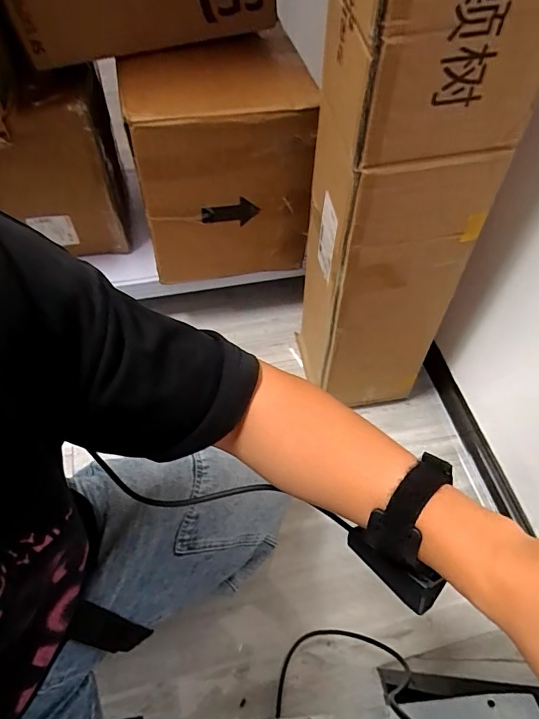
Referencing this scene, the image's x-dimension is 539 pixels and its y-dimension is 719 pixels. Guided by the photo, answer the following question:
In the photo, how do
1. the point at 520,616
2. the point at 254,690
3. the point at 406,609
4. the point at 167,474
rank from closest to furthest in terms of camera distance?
1. the point at 520,616
2. the point at 167,474
3. the point at 254,690
4. the point at 406,609

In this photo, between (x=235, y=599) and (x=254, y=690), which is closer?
(x=254, y=690)

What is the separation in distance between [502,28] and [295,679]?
2.832ft

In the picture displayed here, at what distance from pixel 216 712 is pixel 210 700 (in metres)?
0.018

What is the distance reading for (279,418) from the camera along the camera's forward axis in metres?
0.316

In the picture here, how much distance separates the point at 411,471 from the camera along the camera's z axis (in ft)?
0.947

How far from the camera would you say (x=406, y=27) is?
0.406 metres

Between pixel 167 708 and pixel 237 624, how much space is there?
151 millimetres

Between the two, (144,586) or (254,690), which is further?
(254,690)

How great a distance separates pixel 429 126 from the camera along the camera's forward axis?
48.4 cm

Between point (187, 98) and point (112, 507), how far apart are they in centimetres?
57.4

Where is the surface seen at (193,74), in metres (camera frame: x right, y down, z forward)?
(-0.117, -0.438, 0.719)

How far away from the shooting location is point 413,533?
0.271 m

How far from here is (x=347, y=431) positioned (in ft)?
1.014

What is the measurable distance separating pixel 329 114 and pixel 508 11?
23.9 centimetres

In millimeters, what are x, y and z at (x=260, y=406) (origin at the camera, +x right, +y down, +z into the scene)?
(-7, 34, 321)

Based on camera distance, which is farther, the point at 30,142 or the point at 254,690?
the point at 30,142

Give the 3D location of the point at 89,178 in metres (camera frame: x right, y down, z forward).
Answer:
(-0.322, -0.321, 0.827)

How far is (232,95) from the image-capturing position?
697mm

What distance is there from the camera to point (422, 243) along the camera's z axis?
61.7 centimetres

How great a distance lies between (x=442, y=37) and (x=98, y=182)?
621 millimetres

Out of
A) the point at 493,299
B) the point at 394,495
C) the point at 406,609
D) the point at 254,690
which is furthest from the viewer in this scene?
the point at 493,299

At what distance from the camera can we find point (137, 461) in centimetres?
55.0
